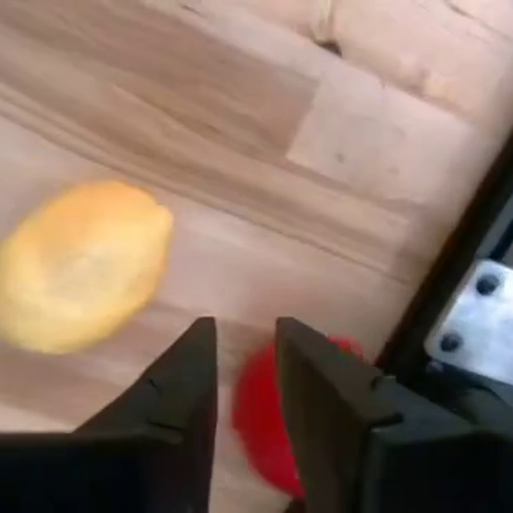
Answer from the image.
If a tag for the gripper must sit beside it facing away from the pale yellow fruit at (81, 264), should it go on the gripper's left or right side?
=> Right.
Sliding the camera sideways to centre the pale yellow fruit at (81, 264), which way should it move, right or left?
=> Left.
